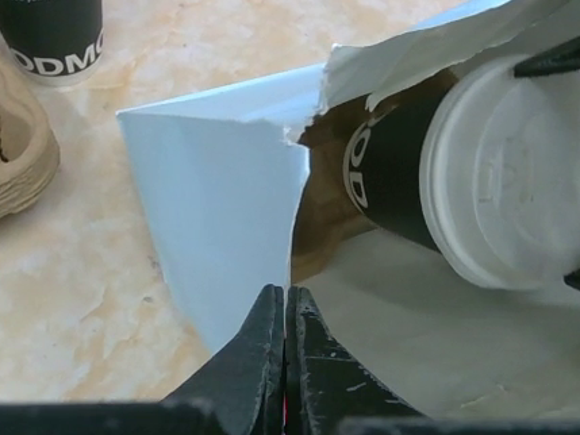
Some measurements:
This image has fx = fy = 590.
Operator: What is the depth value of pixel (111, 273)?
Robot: roughly 36.7 cm
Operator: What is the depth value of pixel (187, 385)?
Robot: roughly 8.6 cm
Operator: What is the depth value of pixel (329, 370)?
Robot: roughly 9.2 cm
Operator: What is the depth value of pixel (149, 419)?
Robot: roughly 3.3 cm
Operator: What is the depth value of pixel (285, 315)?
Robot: roughly 12.5 cm
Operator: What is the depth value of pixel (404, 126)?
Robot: roughly 24.4 cm
